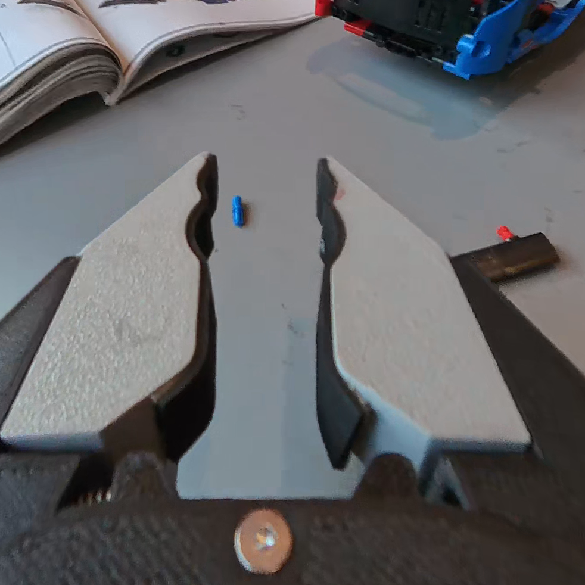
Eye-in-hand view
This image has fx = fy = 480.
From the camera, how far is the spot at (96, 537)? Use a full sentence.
The image puts the spot at (96, 537) at a depth of 5.5cm.
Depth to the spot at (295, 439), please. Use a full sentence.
The camera sees the spot at (295, 439) at a depth of 17.8cm.
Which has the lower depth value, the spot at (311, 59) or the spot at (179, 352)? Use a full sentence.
Between the spot at (311, 59) and the spot at (179, 352), the one that comes first in depth is the spot at (179, 352).
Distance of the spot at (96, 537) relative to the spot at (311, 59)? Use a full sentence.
The distance from the spot at (311, 59) to the spot at (96, 537) is 30.4cm.
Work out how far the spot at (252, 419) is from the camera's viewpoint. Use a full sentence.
The camera sees the spot at (252, 419) at a depth of 18.2cm.
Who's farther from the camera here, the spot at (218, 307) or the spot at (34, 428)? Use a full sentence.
Between the spot at (218, 307) and the spot at (34, 428), the more distant from the lens is the spot at (218, 307).
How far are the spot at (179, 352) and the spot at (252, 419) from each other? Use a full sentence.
The real-world distance between the spot at (179, 352) and the spot at (252, 419) is approximately 11.1cm.
